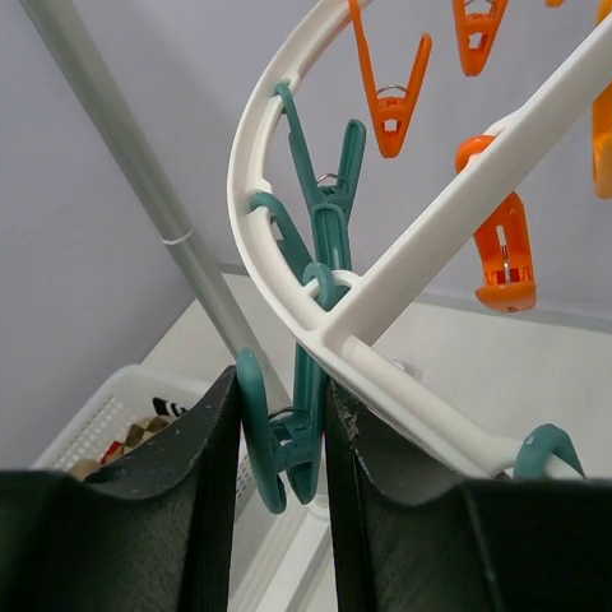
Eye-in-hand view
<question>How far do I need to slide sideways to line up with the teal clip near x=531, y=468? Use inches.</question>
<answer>right by 2.0</answer>
